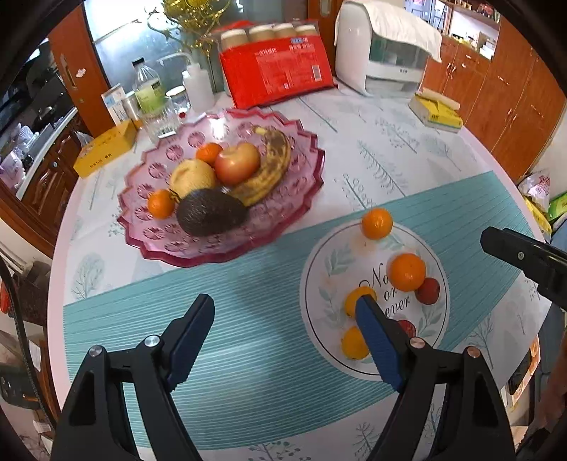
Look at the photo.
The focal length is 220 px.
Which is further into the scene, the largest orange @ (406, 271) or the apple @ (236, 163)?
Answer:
The apple
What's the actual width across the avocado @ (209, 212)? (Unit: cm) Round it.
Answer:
Roughly 5 cm
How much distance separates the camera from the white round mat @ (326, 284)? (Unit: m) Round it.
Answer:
Roughly 0.24 m
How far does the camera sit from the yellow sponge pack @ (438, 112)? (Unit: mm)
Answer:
Roughly 371 mm
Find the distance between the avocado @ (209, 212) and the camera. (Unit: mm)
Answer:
Roughly 223 mm
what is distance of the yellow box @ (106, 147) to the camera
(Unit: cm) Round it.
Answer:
Roughly 36 cm
